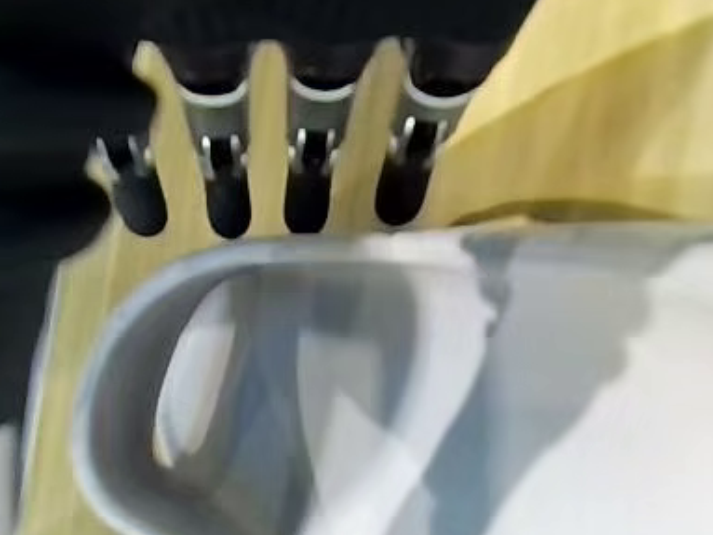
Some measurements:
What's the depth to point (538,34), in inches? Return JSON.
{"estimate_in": 8.9}

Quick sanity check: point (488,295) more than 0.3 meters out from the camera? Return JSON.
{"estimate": false}

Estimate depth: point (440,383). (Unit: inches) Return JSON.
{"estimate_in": 5.9}

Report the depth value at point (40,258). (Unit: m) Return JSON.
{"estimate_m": 0.058}

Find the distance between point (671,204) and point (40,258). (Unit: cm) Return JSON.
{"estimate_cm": 17.9}

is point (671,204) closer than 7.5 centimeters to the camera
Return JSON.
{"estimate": false}

